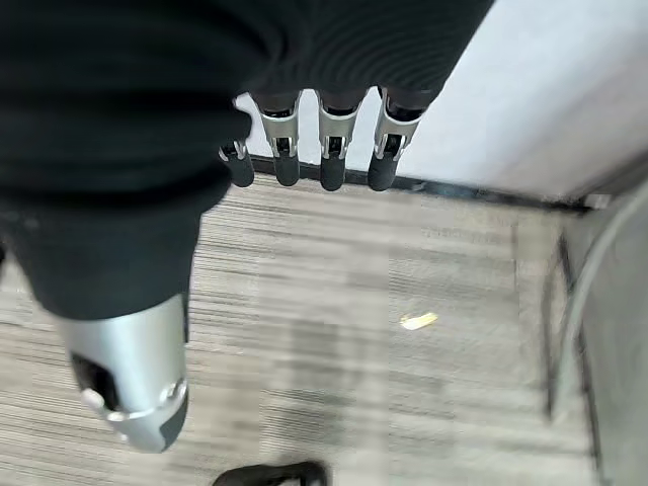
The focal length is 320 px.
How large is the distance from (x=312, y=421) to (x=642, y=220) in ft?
1.951

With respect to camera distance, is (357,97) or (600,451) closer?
(357,97)

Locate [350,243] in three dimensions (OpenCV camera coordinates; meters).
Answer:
(0.087, -0.032, 0.649)

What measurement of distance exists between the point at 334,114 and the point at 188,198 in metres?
0.099

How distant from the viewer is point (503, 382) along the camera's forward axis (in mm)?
567

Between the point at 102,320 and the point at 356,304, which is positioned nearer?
the point at 102,320

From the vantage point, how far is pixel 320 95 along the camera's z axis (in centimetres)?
13.1

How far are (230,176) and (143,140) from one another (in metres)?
0.021

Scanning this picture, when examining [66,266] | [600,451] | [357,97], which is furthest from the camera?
[600,451]

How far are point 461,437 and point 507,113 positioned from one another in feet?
1.750

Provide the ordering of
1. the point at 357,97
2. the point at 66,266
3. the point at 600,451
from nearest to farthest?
the point at 66,266 < the point at 357,97 < the point at 600,451

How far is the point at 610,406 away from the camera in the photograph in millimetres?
486

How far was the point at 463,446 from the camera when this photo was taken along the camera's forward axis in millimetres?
533

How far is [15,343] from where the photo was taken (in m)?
0.589

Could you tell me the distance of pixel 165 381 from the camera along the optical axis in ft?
0.257

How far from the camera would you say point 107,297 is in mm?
65

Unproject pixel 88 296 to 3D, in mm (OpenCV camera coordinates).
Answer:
(-44, 7, 64)

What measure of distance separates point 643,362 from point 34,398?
0.968 m

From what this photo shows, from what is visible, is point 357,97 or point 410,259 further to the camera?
point 410,259

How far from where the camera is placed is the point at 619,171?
512 mm

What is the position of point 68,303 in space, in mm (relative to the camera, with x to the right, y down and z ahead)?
(-48, 9, 64)

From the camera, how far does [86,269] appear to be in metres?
0.061

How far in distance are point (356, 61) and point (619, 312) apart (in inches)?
24.94
